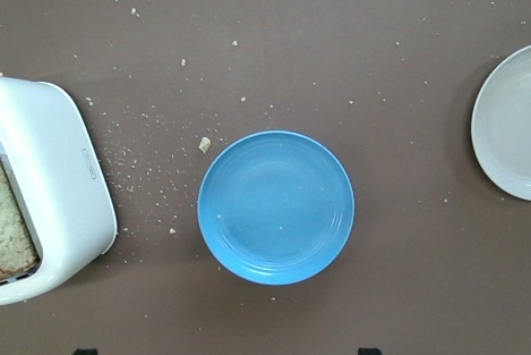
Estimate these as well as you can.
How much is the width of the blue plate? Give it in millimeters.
197 mm
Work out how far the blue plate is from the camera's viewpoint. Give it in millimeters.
570 mm
